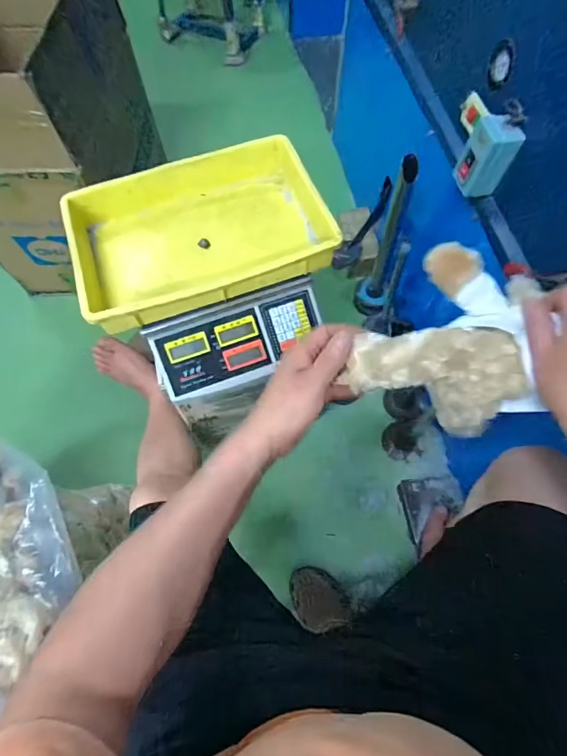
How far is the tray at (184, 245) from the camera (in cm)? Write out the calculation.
Edges: (72, 271), (322, 197)
Real span ~ 39.2 cm
Apparent span = sqrt((322 - 72)**2 + (271 - 197)**2) = 261 px
Focal length ~ 400 px
Depth = focal length * real span / apparent span = 400 * 39.2 / 261 = 60.1 cm
